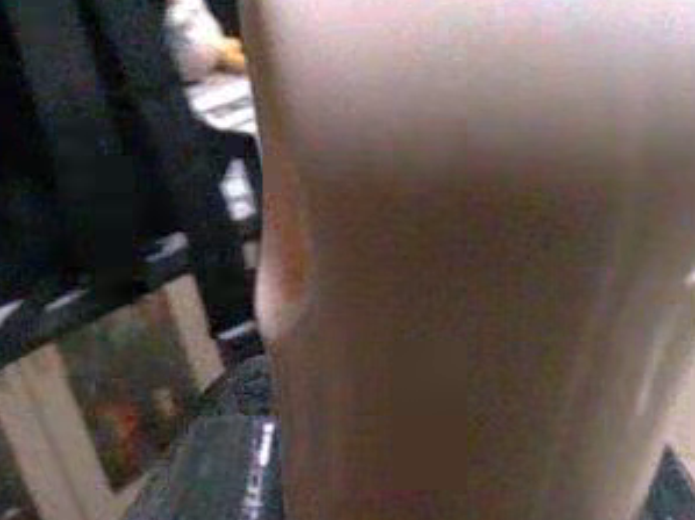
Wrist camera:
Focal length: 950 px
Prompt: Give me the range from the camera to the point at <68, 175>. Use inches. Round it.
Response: 24 in

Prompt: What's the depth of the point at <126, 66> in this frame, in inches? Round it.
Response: 25 in

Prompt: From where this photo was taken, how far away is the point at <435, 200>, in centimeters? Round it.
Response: 5 cm

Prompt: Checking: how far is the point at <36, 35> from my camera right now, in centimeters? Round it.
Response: 60 cm

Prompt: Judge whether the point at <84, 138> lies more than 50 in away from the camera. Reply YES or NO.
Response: NO

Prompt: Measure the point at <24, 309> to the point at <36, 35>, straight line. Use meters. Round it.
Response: 0.19 m

